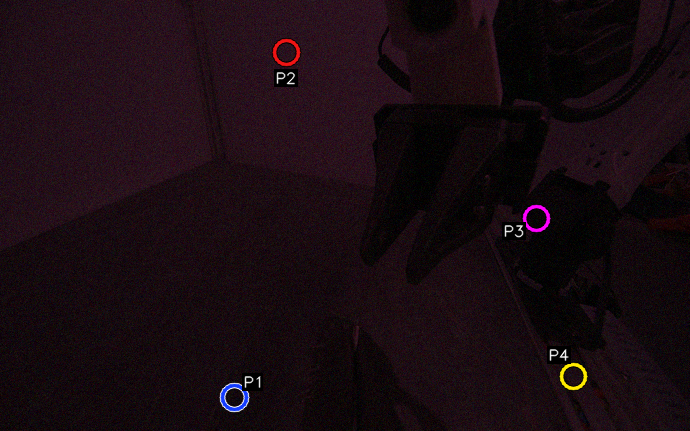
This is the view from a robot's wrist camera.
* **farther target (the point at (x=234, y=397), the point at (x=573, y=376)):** point at (x=573, y=376)
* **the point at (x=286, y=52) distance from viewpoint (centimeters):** 59.4
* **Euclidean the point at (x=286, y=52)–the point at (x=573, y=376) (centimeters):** 73.9
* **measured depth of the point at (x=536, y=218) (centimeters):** 31.4
